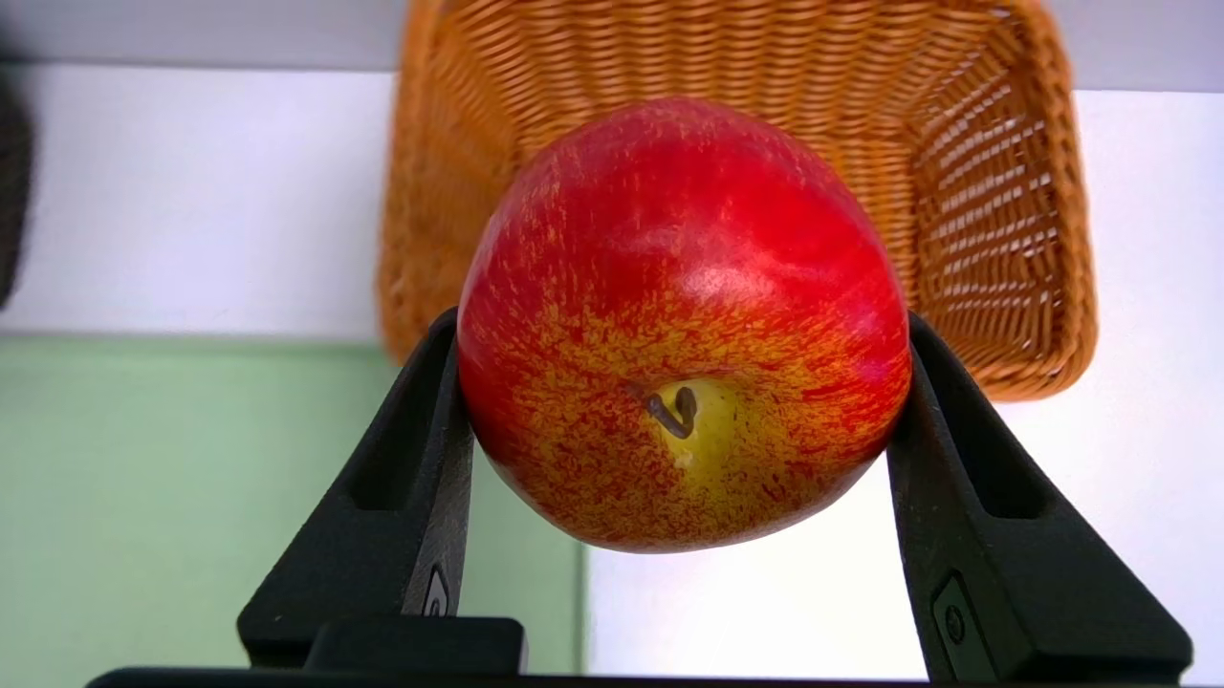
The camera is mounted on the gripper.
the apple width (inches):
2.6
the orange basket at (915, 84) → the apple at (682, 335) length (inches):
12.0
